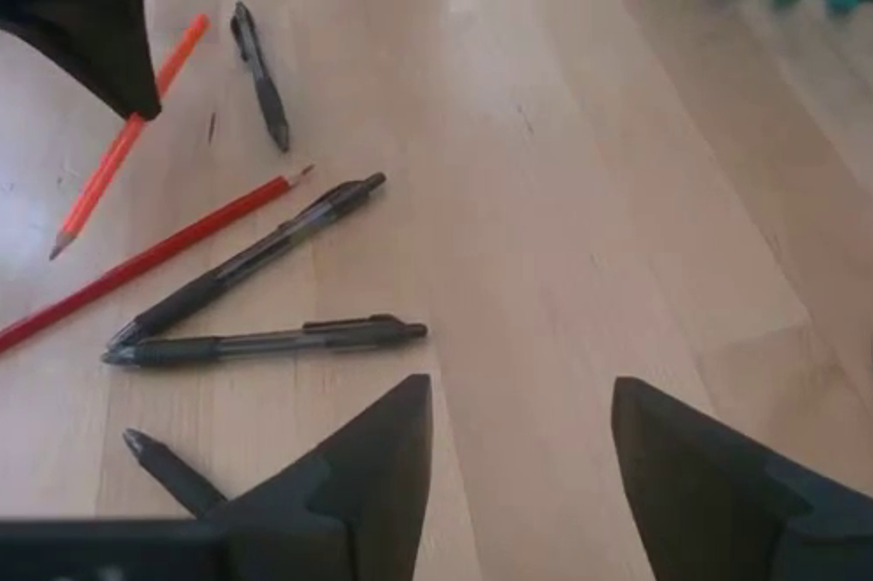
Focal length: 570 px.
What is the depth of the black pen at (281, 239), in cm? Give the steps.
True size ≈ 14.0 cm
Endpoints: (113, 349), (381, 175)
Size in the image = sqrt((381 - 113)^2 + (349 - 175)^2) = 320 px
Distance from the camera = focal length * true size / size in the image = 570 * 14.0 / 320 = 24.9 cm
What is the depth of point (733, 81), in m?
0.273
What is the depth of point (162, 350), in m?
0.237
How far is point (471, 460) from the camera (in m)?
0.203
